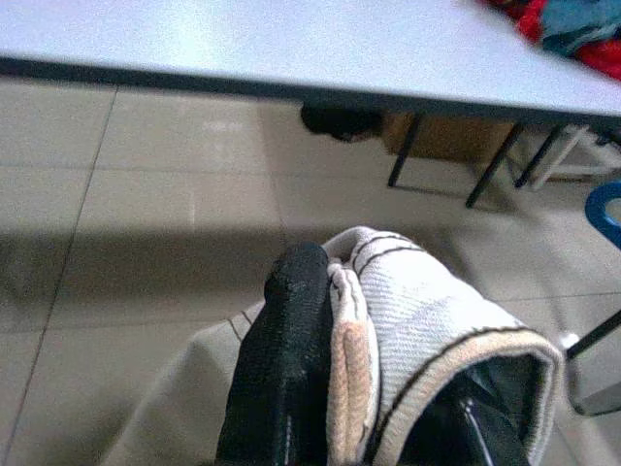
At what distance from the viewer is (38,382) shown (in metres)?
0.756

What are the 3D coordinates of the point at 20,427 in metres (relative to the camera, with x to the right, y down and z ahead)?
(-0.531, 0.348, 0.707)

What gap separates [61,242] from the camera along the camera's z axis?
940mm

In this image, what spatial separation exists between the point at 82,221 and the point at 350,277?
1087mm

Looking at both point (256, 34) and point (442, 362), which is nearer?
point (442, 362)

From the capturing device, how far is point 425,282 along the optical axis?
0.232ft

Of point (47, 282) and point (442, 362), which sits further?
point (47, 282)

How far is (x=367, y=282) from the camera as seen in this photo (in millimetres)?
77

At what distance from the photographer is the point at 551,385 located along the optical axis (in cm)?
6.6

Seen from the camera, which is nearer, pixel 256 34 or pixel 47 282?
pixel 256 34

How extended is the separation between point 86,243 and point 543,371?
3.487 feet

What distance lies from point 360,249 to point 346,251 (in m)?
0.011

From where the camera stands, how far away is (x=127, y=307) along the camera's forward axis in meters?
0.869

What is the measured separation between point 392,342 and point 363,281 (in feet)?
0.060

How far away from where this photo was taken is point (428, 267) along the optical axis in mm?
76

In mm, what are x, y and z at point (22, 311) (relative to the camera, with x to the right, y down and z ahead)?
(-618, 162, 825)

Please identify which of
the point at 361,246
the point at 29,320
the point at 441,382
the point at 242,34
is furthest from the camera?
the point at 29,320

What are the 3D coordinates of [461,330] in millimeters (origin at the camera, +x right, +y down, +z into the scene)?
(22, 14, 58)

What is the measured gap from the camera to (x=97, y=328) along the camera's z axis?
0.833 m

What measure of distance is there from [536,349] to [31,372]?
0.949 meters

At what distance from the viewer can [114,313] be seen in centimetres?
85.8

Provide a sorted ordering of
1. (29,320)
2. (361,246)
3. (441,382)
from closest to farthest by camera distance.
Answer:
(441,382), (361,246), (29,320)

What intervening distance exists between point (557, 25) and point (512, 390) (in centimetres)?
50.5
